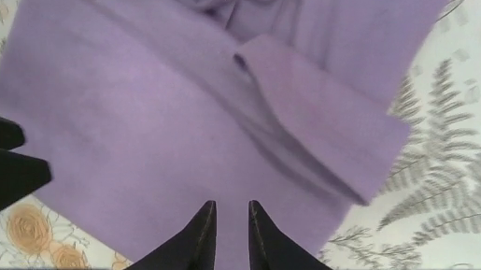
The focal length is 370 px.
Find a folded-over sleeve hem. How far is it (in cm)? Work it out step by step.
Location: (345, 130)
Edges: (256, 37), (389, 170)
Apparent size = sqrt((389 - 256)^2 + (170 - 37)^2) = 188 px
Real size ≈ 9.0 cm
Depth = focal length * real size / apparent size = 370 * 9.0 / 188 = 17.7 cm
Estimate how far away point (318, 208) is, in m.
0.218
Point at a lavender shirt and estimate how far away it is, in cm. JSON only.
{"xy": [164, 101], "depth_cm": 23.4}
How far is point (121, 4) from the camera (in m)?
0.221
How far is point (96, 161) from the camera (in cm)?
25.4
